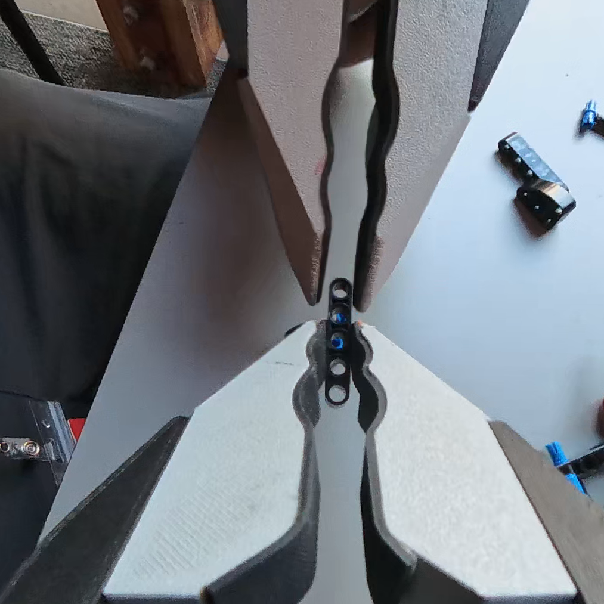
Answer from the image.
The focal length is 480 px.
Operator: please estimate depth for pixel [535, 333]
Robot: 19.3 cm
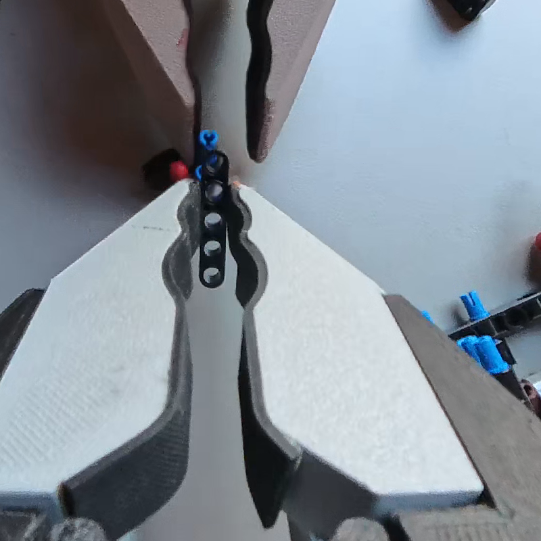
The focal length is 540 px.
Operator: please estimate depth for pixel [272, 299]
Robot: 9.5 cm
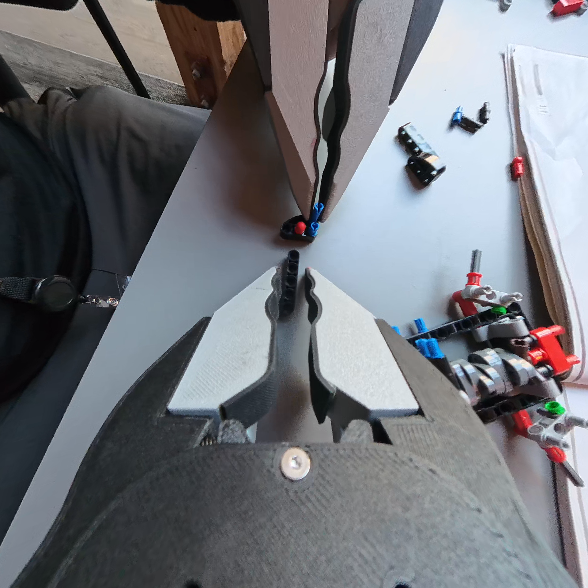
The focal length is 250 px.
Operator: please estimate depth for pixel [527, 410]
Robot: 14.5 cm
